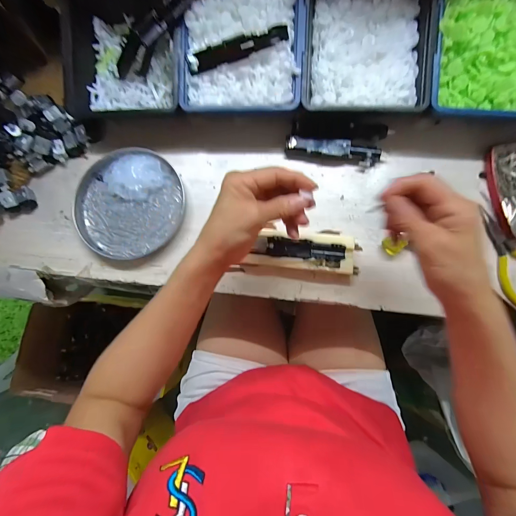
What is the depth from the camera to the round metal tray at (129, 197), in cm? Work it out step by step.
Edge pixels: (129, 147), (129, 260)
True size across the line of sight ≈ 14.9 cm
Apparent size = 260 − 147 = 113 px
Focal length ≈ 280 px
Depth = focal length × true size ÷ apparent size = 280 × 14.9 ÷ 113 = 36.9 cm
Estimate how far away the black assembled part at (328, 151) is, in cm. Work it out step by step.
Edge pixels: (286, 141), (380, 158)
True size across the line of sight ≈ 12.4 cm
Apparent size = √((380 − 286)² + (158 − 141)²) = 96 px
Depth = focal length × true size ÷ apparent size = 280 × 12.4 ÷ 96 = 36.2 cm
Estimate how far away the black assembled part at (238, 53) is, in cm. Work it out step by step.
Edge pixels: (187, 66), (288, 31)
True size across the line of sight ≈ 12.2 cm
Apparent size = √((288 − 187)² + (66 − 31)²) = 107 px
Depth = focal length × true size ÷ apparent size = 280 × 12.2 ÷ 107 = 31.9 cm
